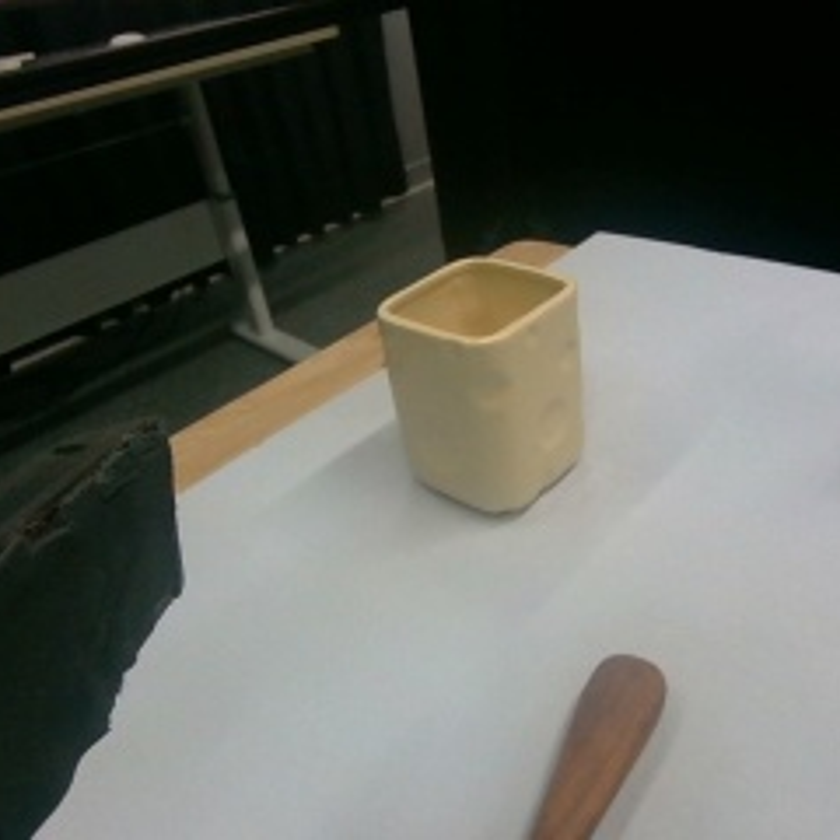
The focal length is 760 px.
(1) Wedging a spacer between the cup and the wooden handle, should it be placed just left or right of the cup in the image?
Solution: Right
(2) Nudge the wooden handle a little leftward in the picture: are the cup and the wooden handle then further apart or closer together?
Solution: Closer together
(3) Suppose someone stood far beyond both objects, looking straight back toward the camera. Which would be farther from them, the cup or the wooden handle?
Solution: The wooden handle
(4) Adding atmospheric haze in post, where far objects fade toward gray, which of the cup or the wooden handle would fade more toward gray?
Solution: The cup
